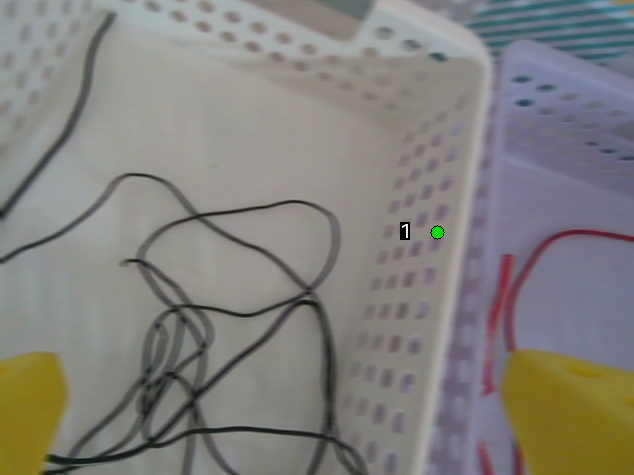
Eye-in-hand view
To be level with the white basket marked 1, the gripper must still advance 9.8cm.
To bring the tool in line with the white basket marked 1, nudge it right.
